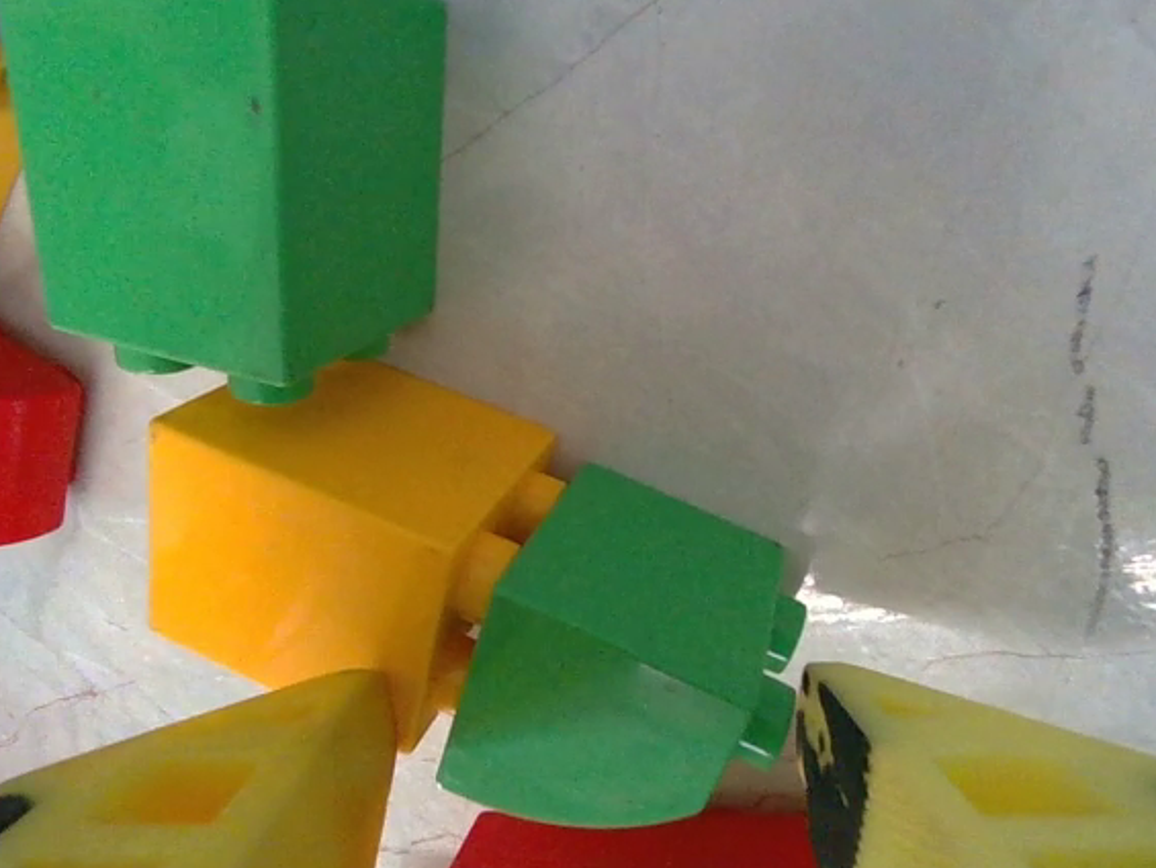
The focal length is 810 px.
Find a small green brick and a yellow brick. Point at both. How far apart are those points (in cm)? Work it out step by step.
Small green brick: at (623, 647), depth: about 8.0 cm
Yellow brick: at (328, 525), depth: about 8.7 cm
Offset across the image: about 3.3 cm
Depth offset = 8.7 - 8.0 = 0.7 cm
Distance = sqrt(offset across the image^2 + depth offset^2) = sqrt(3.3^2 + 0.7^2) = 3.4 cm
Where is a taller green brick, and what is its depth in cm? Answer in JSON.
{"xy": [226, 154], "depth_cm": 7.3}
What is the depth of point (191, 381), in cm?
12.7
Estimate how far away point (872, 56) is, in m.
0.082
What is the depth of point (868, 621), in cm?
10.4
